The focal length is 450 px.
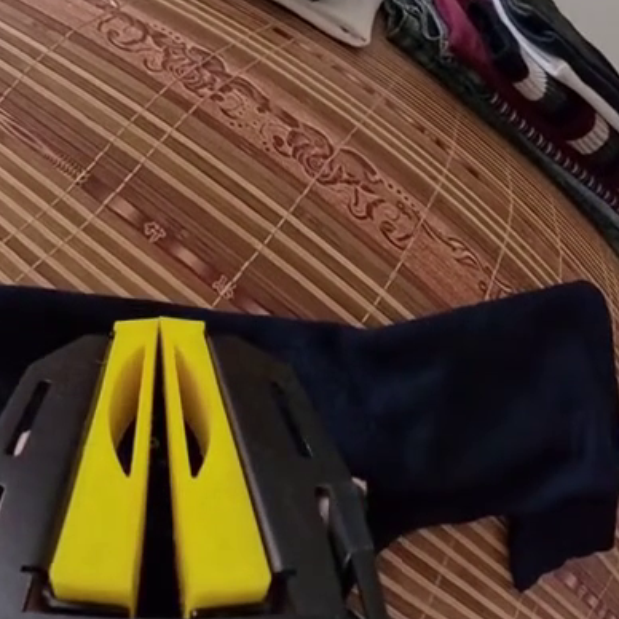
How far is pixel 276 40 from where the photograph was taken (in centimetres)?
32.9

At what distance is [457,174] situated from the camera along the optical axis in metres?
0.358

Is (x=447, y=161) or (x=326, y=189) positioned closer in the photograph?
(x=326, y=189)

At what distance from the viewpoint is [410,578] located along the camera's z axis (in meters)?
0.225

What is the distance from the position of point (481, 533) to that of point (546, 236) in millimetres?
267

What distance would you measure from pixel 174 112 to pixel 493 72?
0.363 metres

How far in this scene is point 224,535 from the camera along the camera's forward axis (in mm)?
68

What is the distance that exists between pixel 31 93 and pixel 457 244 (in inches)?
11.63

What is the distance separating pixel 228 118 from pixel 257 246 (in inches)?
3.43

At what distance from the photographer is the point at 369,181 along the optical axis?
295 mm

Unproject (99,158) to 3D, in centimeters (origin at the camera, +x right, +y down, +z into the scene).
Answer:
(-11.4, -8.8, 22.7)

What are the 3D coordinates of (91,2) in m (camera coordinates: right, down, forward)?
(-0.138, -0.227, 0.254)

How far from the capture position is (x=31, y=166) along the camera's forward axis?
211 millimetres

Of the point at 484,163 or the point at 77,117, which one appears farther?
the point at 484,163

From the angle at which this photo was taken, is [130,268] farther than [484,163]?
No

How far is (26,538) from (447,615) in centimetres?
25.9

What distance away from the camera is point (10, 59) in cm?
21.7

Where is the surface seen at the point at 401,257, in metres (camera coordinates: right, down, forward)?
(0.057, -0.032, 0.283)

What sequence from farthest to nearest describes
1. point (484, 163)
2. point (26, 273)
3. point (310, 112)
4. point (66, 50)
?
point (484, 163) → point (310, 112) → point (66, 50) → point (26, 273)

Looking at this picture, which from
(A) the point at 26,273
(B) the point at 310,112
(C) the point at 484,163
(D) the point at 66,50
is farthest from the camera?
(C) the point at 484,163

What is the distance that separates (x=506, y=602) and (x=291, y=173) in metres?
0.309

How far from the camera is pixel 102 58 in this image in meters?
0.241

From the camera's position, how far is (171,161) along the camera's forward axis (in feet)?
0.792
